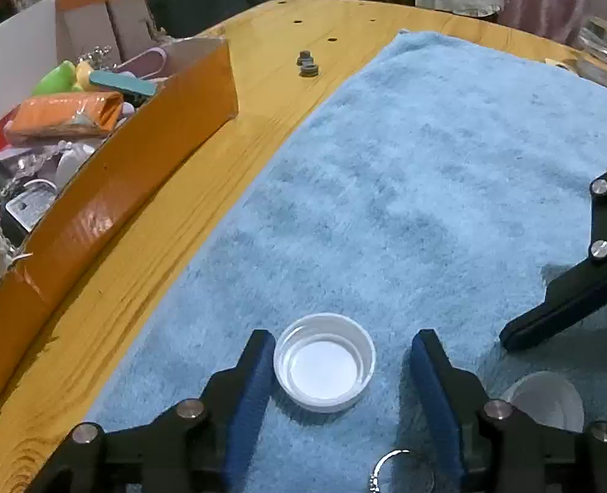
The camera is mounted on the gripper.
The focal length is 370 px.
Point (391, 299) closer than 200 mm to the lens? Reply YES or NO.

YES

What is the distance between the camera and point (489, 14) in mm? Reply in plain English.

Looks like 1417 mm.

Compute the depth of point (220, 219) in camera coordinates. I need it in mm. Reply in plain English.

171 mm from the camera.

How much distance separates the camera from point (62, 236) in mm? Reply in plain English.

Estimated at 133 mm.

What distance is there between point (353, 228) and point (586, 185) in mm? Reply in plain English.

I'd say 144 mm.

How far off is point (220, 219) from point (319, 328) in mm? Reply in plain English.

My estimate is 78 mm.

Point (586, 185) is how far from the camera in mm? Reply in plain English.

Roughly 168 mm.

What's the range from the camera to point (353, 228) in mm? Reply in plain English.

Somewhere near 160 mm.

